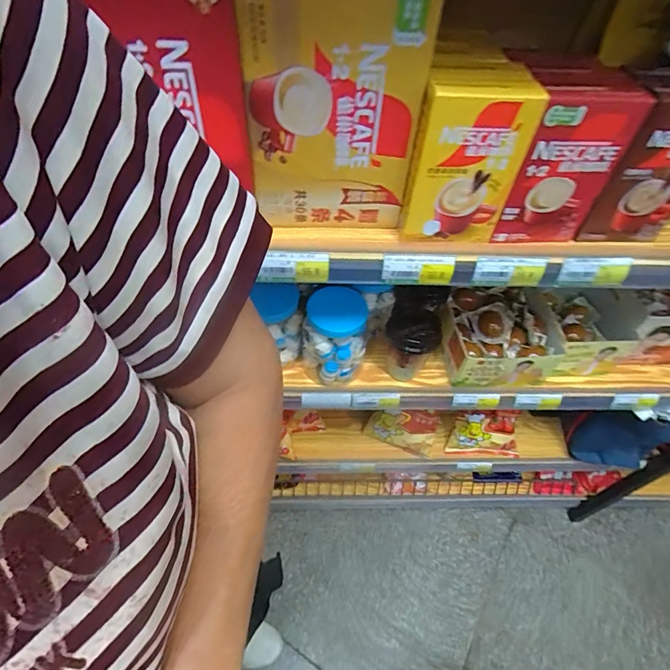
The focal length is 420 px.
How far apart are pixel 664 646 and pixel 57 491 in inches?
60.74

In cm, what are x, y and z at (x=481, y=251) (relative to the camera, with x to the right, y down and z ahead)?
(16.4, -9.3, 47.4)

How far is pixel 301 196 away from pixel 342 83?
11.6 centimetres

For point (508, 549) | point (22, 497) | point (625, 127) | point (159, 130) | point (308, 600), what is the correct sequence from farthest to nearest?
point (508, 549) → point (308, 600) → point (625, 127) → point (159, 130) → point (22, 497)

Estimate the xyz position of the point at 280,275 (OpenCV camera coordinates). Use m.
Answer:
(-0.060, -0.066, 0.471)

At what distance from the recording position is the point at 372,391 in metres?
0.700

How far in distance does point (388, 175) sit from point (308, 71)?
0.123 m

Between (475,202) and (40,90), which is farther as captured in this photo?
(475,202)

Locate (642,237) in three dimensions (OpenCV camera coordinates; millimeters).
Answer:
(361, -114, 498)

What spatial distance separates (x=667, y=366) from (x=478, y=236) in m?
0.579

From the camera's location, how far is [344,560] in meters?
1.163

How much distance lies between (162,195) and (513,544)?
1.349 m

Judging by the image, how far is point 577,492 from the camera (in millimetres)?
1208

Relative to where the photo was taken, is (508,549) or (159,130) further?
(508,549)

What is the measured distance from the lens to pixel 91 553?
17.2 centimetres

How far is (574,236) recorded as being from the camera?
489 mm

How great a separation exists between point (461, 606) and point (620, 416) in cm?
65.7

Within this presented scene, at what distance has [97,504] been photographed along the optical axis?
17.2 centimetres

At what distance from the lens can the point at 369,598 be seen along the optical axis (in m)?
1.109

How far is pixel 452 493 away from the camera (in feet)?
3.867

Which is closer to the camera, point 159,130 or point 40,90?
point 40,90

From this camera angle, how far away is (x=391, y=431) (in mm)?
926

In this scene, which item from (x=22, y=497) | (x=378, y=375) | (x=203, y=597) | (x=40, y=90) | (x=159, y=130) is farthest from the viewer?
(x=378, y=375)
